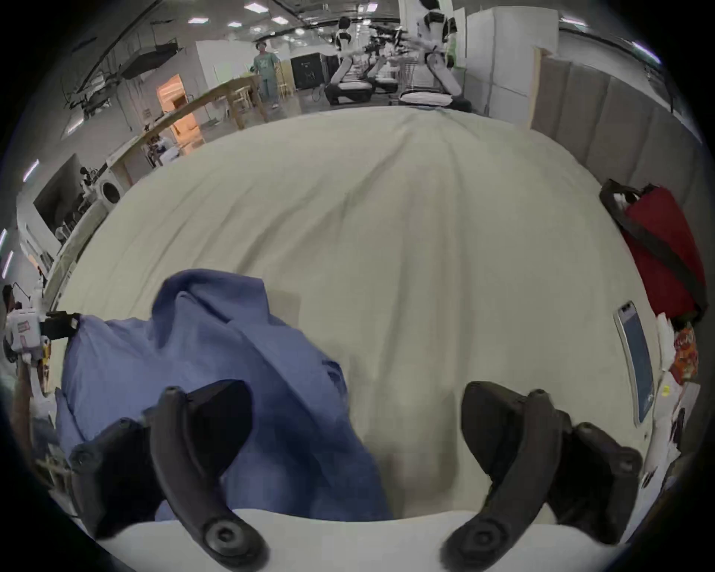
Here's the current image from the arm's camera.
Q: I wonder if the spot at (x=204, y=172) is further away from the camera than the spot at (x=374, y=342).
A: Yes.
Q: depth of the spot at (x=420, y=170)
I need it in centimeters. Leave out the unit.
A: 23.8
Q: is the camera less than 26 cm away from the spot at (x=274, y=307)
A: Yes.
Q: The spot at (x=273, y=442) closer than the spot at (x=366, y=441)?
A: No.
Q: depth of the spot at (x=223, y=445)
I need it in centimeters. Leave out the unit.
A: 8.6
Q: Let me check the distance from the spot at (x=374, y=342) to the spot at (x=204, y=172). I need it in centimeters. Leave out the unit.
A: 51.9
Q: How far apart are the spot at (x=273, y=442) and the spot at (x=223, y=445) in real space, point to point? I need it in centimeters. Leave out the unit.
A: 4.2
